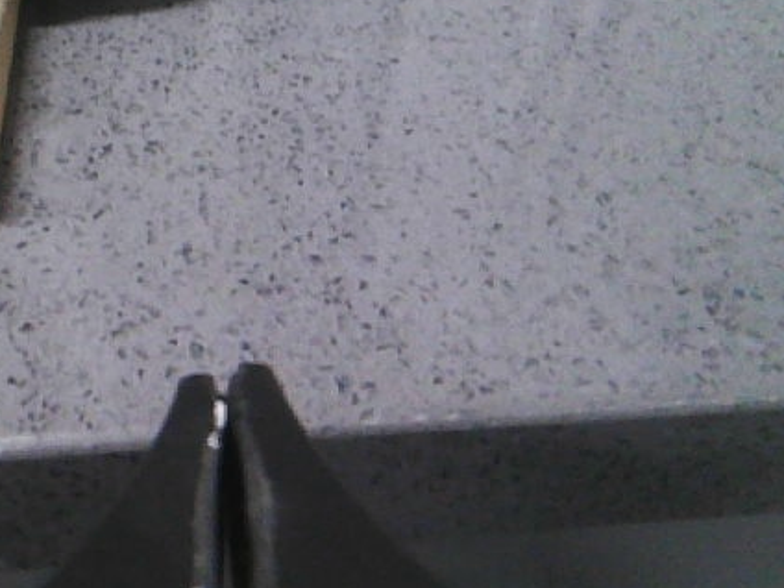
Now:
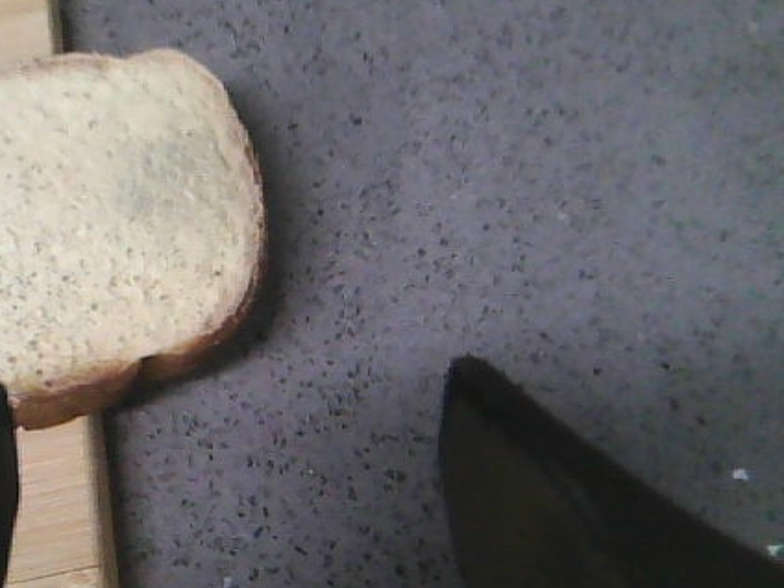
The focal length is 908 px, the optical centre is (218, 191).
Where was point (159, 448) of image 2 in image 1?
[70, 48]
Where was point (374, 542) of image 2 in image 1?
[273, 113]
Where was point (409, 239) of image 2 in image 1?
out of view
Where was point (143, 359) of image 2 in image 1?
out of view
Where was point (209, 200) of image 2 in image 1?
out of view
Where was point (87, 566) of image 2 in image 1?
out of view
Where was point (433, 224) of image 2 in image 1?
out of view
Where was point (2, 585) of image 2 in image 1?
on the gripper
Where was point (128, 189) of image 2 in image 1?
out of view
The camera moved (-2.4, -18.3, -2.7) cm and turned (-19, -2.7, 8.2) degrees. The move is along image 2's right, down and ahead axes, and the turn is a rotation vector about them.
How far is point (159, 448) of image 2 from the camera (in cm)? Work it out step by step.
Match in image 1: (70, 48)
Lens distortion: small
Without the rotation = (70, 48) rotated by (19, 2.7, -8.2) degrees = (56, -264)
Parallax in y = -264 - 448 = -712 px
Pixels from centre = -264 - 191 = -455 px
Depth = (focal length * move down - pixels from centre * move ahead) / parallax = (908 * (-18.3) - (-455) * (-2.7)) / (-712) = (-16616.4 - 1228.5) / (-712) = -17844.9 / (-712) = 25.1 cm
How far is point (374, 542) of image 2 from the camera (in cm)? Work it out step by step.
Match in image 1: (273, 113)
Lens distortion: small
Without the rotation = (273, 113) rotated by (19, 2.7, -8.2) degrees = (287, -223)
Parallax in y = -223 - 542 = -765 px
Pixels from centre = -223 - 191 = -414 px
Depth = (focal length * move down - pixels from centre * move ahead) / parallax = (908 * (-18.3) - (-414) * (-2.7)) / (-765) = (-16616.4 - 1117.8) / (-765) = -17734.2 / (-765) = 23.2 cm
